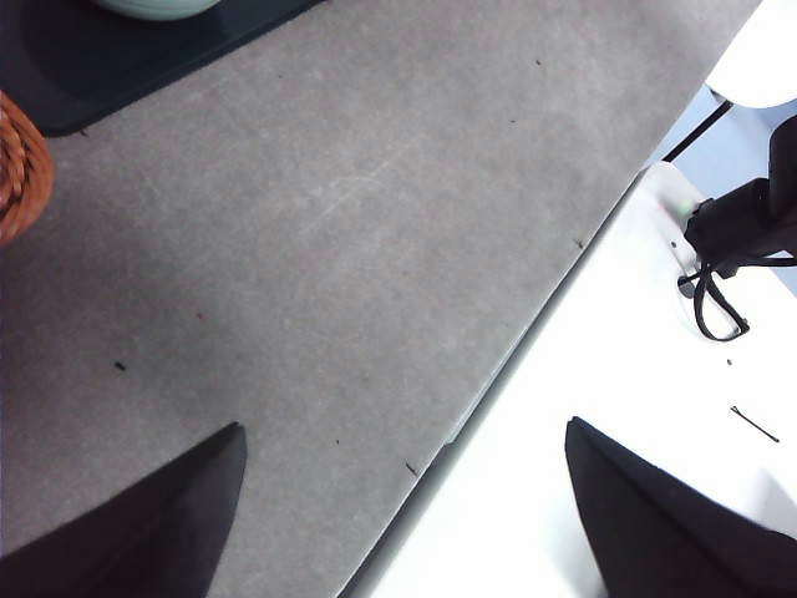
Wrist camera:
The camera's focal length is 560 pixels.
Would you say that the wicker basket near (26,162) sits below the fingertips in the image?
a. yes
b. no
b. no
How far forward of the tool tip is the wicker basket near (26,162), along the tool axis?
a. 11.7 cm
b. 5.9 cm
a. 11.7 cm
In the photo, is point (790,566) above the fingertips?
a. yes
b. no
b. no
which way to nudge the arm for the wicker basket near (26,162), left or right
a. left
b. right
a. left
